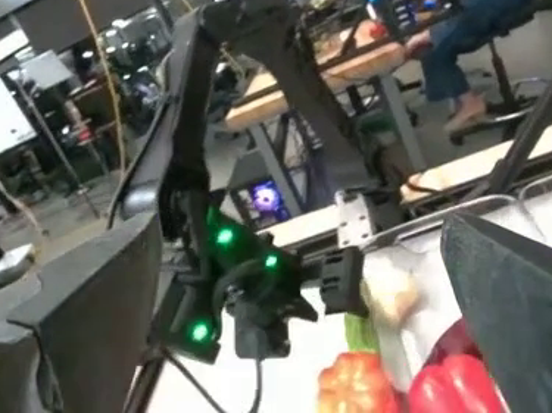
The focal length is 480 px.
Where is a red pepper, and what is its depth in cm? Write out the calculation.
Location: (356, 391)
Edge pixels: (320, 382), (389, 382)
Size in the image = 389 − 320 = 69 px
Actual size ≈ 6.2 cm
Depth = focal length × actual size ÷ size in the image = 480 × 6.2 ÷ 69 = 43.1 cm
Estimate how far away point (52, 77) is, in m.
4.60
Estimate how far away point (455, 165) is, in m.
0.79
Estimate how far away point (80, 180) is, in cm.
479.0
